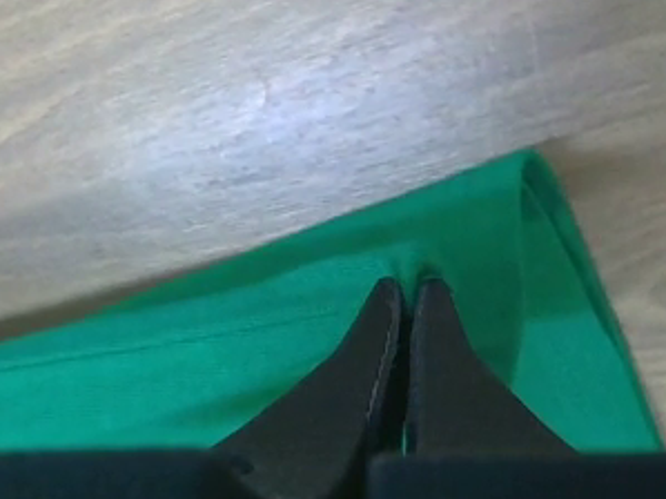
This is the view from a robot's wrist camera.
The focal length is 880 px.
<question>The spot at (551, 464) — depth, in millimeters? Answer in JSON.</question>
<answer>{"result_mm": 34}</answer>
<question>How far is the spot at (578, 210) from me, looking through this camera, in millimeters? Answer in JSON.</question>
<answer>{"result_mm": 207}</answer>
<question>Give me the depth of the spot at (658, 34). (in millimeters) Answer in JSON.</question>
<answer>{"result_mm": 190}</answer>
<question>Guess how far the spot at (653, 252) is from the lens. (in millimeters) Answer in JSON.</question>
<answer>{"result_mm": 203}</answer>
